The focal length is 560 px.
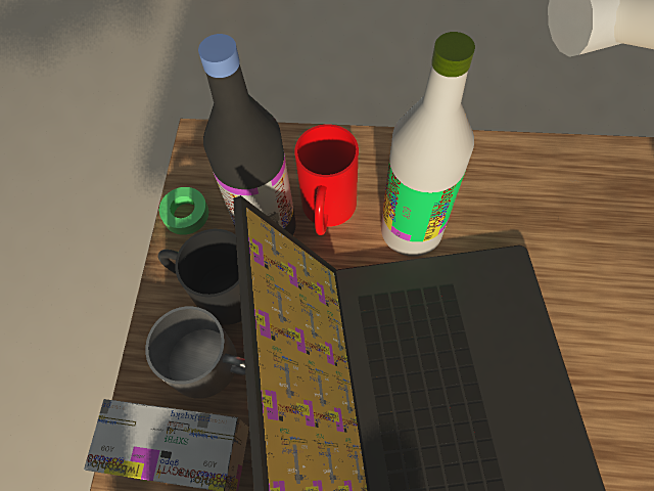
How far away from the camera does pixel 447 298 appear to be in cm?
64.3

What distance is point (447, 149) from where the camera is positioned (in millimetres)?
498

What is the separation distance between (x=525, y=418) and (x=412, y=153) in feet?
0.989

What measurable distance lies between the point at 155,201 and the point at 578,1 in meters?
1.305

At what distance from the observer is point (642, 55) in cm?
179.0

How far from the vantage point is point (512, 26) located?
1863 mm

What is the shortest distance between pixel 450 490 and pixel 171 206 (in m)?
0.458

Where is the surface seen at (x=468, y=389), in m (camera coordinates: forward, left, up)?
(0.598, -0.150, -0.152)

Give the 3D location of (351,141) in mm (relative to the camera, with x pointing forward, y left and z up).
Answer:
(628, -27, 117)

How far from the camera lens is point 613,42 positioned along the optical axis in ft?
1.877

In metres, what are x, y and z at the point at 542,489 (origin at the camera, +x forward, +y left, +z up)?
(0.556, -0.211, -0.239)

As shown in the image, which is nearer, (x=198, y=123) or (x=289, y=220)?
(x=289, y=220)

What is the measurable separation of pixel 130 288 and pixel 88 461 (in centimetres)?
103.1

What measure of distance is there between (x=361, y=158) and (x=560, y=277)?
0.286m

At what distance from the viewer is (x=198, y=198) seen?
27.66 inches

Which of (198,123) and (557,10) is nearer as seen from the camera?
(557,10)

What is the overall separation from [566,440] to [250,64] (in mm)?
1567

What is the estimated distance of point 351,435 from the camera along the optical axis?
554 mm

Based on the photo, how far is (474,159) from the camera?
0.738 meters

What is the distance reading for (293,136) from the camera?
0.763 meters
